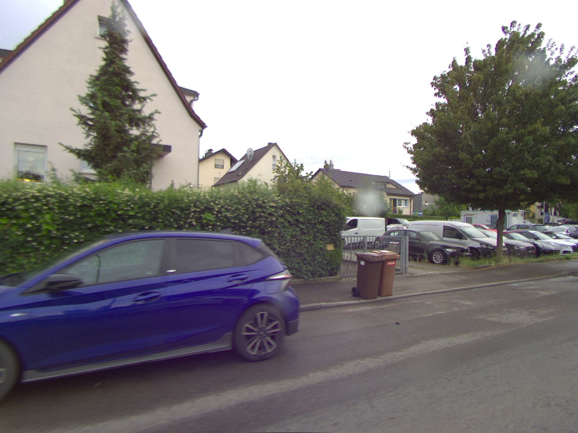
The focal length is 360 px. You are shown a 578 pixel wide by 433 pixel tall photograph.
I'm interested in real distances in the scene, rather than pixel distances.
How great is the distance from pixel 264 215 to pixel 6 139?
1055 cm

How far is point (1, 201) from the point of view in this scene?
5.88m

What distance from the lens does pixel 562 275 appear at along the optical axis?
425 inches

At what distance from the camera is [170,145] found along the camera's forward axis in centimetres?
1523

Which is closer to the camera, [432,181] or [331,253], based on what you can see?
[331,253]

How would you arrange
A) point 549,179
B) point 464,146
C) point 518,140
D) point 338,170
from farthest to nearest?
point 338,170 > point 549,179 > point 464,146 > point 518,140

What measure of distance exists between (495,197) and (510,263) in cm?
264

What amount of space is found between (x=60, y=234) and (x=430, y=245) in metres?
12.9

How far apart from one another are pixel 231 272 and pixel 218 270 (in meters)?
0.14

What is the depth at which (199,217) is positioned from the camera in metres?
7.36

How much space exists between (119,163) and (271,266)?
5216mm

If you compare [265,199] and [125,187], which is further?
[265,199]

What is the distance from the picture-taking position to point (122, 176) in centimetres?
805

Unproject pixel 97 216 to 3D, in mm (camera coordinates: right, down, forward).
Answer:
(-3507, -3, 6539)

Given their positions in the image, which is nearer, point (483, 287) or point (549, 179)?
point (483, 287)

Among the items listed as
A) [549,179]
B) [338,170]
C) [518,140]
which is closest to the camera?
[518,140]

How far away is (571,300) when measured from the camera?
722 cm

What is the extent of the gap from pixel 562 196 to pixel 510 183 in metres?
2.58

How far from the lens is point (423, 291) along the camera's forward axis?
26.9 ft

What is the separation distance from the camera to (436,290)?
823 centimetres

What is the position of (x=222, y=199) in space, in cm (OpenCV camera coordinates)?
(-142, -35, 762)

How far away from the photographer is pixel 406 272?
33.8ft

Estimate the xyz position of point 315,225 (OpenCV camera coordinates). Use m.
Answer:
(0.67, 0.21, 8.82)
